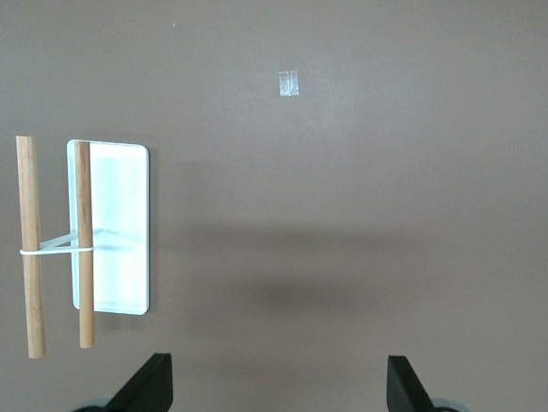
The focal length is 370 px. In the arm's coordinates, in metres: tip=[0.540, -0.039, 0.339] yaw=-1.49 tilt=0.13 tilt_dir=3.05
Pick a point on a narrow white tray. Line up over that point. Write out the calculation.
Narrow white tray: at (118, 164)
Going straight down, the gripper lands at: (302, 216)
Offset right in the picture ≈ -0.248 m
Offset up in the picture ≈ 0.076 m
Picture right, in the arm's axes = (cos(yaw), sin(yaw)) = (cos(-1.49), sin(-1.49)) = (0.081, -0.997)
Picture up, in the arm's axes = (-sin(yaw), cos(yaw)) = (0.997, 0.081)
Move = offset right × picture right + offset up × picture up = -0.248 × (0.081, -0.997) + 0.076 × (0.997, 0.081) = (0.056, 0.253) m
New position = tip + move = (0.540, -0.039) + (0.056, 0.253) = (0.596, 0.214) m
Length of the move = √(0.056² + 0.253²) = 0.259 m
Already lined up (within 0.02 m)? 0.259 ≥ 0.02, so no
